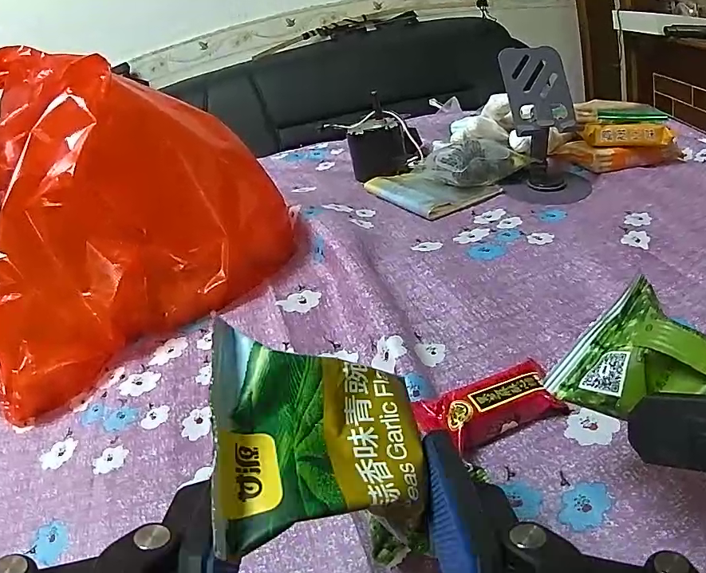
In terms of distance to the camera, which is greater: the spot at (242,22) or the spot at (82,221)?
the spot at (242,22)

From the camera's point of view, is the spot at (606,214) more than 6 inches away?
yep

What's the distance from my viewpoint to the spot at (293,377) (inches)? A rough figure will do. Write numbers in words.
four inches

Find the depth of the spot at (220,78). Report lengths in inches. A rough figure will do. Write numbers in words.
fifty-five inches

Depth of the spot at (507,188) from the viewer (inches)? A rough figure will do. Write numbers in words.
sixteen inches

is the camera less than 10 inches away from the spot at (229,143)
nope

